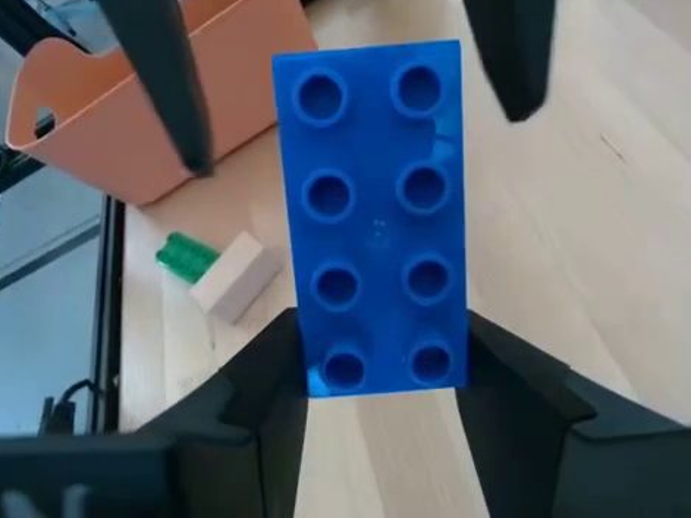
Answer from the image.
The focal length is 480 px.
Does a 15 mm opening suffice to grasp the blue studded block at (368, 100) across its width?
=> No.
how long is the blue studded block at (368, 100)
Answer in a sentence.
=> The span of the blue studded block at (368, 100) along its longest direction is 61 mm.
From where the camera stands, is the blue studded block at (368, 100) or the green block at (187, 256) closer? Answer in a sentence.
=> Looking at the blue studded block at (368, 100) and the green block at (187, 256), the camera sits closer to the blue studded block.
